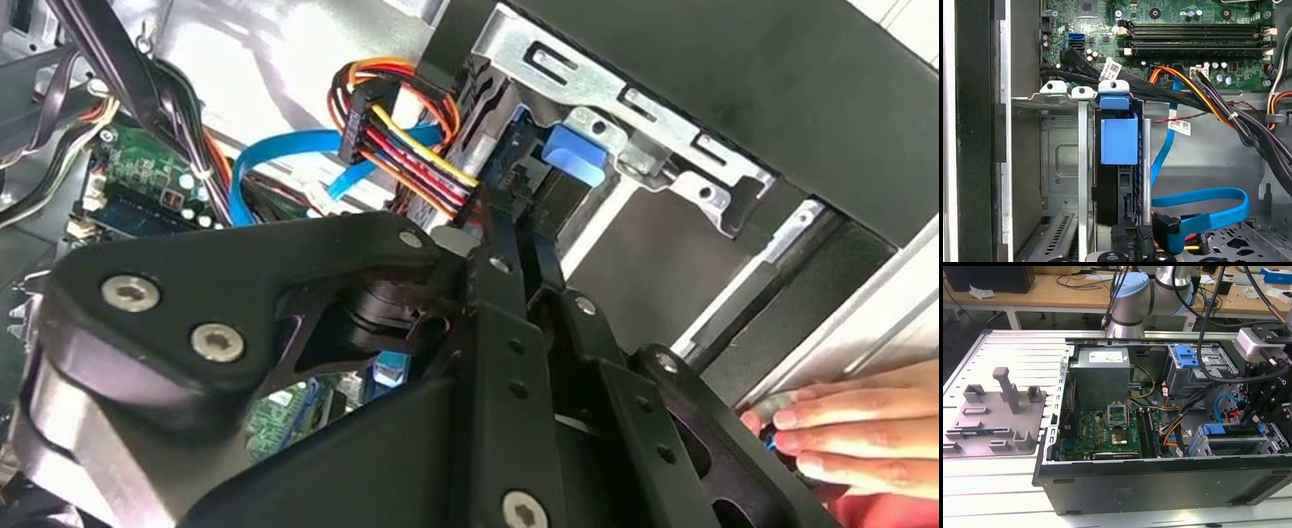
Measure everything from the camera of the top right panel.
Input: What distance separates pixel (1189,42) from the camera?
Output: Its depth is about 29.3 cm.
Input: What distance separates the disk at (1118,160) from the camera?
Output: Its depth is about 16.5 cm.
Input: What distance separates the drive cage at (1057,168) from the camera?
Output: Its depth is about 31.8 cm.
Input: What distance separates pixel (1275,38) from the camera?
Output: Its depth is about 31.1 cm.
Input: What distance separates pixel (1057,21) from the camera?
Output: Its depth is about 30.0 cm.
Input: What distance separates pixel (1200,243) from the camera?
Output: Its depth is about 17.3 cm.
